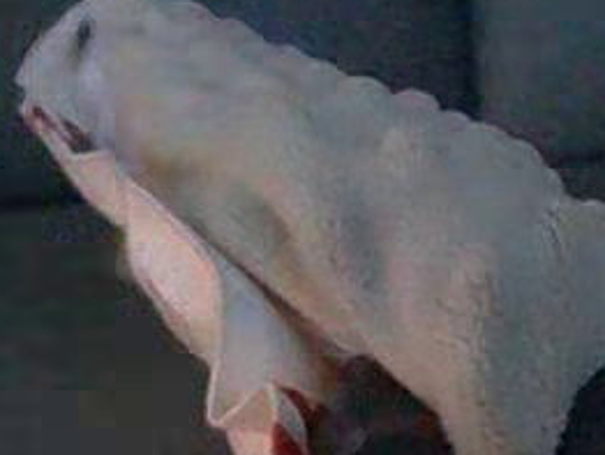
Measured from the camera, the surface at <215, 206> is 125 mm away.
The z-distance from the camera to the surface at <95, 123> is 165 mm.
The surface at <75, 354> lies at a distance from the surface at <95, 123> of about 435 mm.
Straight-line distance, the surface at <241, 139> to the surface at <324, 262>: 34 mm.
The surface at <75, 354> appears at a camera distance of 578 mm.
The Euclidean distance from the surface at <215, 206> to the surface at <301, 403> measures 39 mm.
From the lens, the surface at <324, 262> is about 97 mm away.
